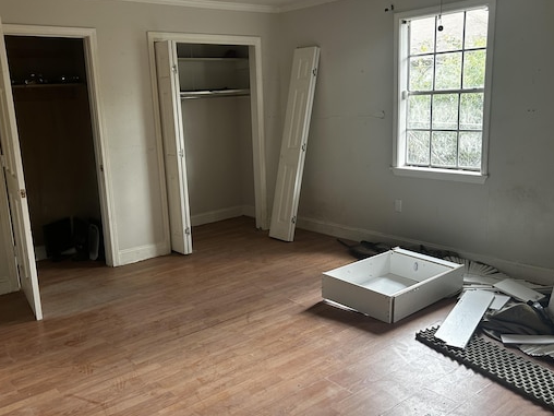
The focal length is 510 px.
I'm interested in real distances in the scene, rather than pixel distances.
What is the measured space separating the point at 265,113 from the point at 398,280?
8.54 feet

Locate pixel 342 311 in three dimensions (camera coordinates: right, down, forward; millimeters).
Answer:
(476, 751, 3701)

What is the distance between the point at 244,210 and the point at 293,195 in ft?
4.41

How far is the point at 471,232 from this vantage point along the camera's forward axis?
4.50 meters

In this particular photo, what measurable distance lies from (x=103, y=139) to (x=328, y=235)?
2622 millimetres

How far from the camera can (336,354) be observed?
3.12m

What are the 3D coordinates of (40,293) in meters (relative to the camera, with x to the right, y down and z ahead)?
(-1.99, 0.72, 4.19)

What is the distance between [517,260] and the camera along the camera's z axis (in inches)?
167

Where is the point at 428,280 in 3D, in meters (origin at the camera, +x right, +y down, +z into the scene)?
(1.09, 0.52, 3.71)

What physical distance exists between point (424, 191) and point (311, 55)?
1.87m

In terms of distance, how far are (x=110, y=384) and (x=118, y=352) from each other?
387 mm

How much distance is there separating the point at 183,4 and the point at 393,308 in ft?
11.4

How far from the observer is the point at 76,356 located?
10.3ft

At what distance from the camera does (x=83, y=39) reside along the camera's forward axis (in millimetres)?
4441

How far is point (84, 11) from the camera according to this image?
4.31 m

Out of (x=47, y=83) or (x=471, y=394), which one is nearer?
(x=471, y=394)

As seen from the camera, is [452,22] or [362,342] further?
[452,22]

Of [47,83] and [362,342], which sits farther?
[47,83]

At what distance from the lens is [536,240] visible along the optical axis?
412 cm

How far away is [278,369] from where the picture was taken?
2.95 m

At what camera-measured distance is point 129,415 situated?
100.0 inches

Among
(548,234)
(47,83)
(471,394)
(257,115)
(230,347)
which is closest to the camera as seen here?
(471,394)

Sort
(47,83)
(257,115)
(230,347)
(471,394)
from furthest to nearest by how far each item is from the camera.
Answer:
(257,115)
(47,83)
(230,347)
(471,394)
